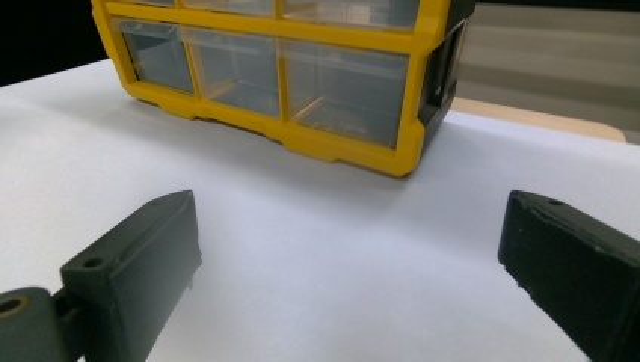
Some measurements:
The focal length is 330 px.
What's the range from the camera to point <495, 231>? Approx. 24.0cm
What's the range from the camera to point <544, 83>? Approx. 117.9cm
What's the range from the camera to point <248, 169>? Approx. 30.7cm
What's the range from the camera to point <548, 94>? Approx. 118.7cm
What's the range from the camera to point <136, 251>? Approx. 6.5cm
What's the range from the camera to point <203, 239>? Approx. 23.7cm
I want to know how far point <44, 302> is from the camera. Approx. 5.3cm
